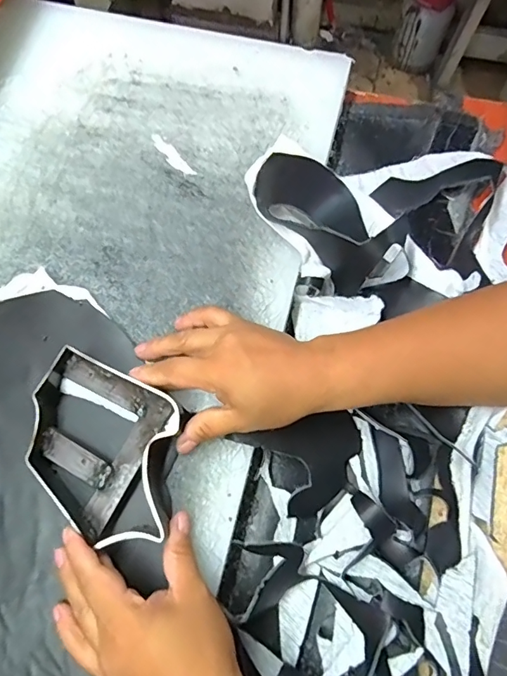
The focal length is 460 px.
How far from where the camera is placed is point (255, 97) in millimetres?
463

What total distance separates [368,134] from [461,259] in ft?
0.552

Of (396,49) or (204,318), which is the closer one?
(204,318)

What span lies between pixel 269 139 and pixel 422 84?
62.83 inches

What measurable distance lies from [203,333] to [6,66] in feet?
1.198

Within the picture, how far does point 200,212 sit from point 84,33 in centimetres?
24.7

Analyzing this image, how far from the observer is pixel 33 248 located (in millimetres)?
417

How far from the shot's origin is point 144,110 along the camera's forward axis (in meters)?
0.459

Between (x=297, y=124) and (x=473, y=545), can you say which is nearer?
(x=473, y=545)

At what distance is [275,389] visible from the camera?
1.072ft

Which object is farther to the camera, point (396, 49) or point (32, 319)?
point (396, 49)

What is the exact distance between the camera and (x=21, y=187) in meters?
0.433

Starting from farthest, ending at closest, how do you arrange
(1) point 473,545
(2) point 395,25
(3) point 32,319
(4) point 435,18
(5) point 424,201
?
1. (2) point 395,25
2. (4) point 435,18
3. (5) point 424,201
4. (3) point 32,319
5. (1) point 473,545

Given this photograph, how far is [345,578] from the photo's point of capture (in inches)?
13.72

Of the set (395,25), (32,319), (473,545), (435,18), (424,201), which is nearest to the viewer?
(473,545)

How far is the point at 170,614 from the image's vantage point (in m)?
0.292

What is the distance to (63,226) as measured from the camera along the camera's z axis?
1.388 ft

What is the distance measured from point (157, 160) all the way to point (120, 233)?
8.3 centimetres

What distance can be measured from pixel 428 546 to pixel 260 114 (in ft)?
1.373

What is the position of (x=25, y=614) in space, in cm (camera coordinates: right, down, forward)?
(-16.6, 20.1, 33.5)

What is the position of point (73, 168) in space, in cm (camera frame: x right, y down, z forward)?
(-17.2, -16.3, 44.1)

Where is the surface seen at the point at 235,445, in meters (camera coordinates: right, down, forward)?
(-0.014, 0.086, 0.367)

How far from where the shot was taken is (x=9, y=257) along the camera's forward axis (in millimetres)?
414
